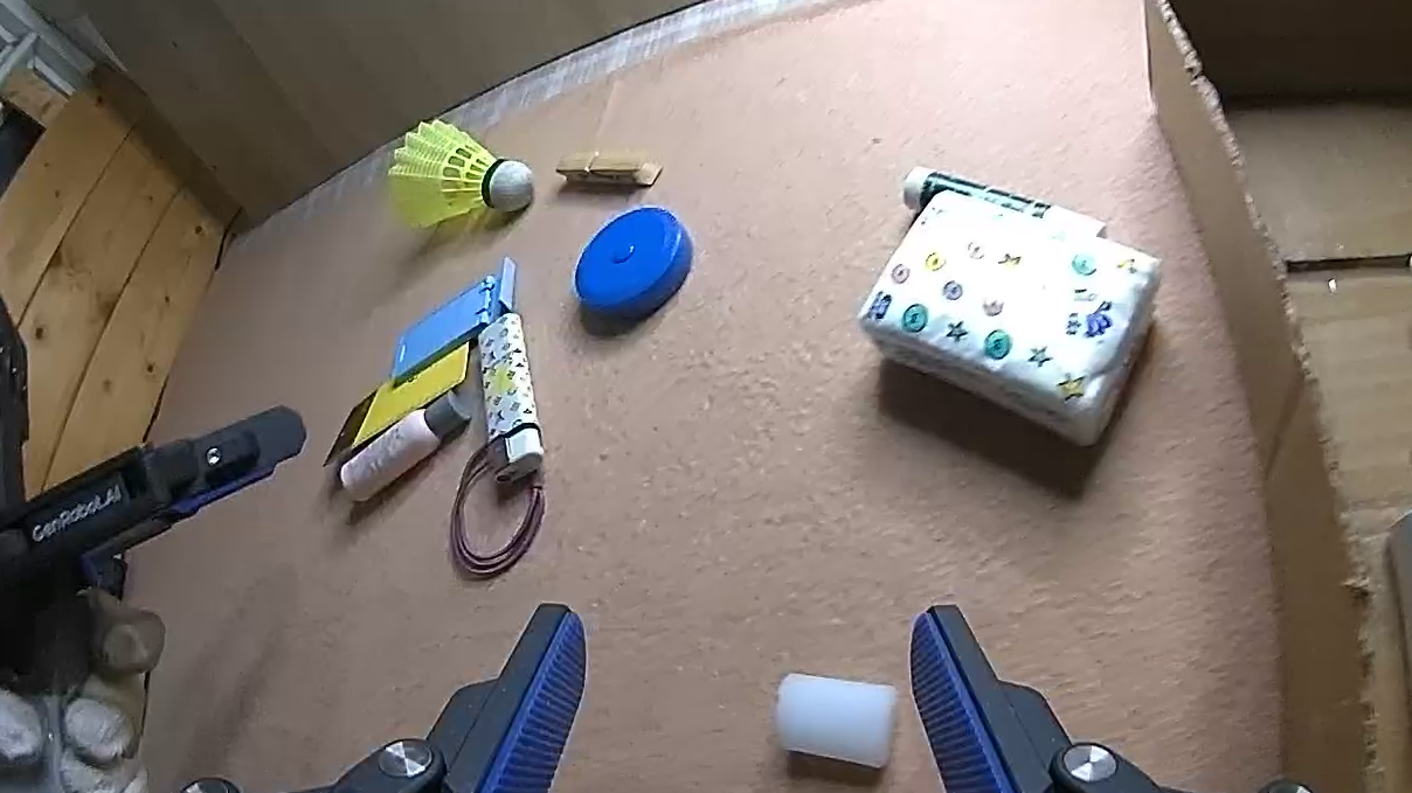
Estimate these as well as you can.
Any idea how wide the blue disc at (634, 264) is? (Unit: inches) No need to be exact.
approximately 2 in
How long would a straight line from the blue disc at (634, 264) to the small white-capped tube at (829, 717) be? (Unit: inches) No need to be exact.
approximately 7 in
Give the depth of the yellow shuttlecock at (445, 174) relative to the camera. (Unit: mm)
approximately 343 mm
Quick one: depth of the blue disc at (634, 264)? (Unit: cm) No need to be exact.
approximately 28 cm
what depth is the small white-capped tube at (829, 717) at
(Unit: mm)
approximately 175 mm
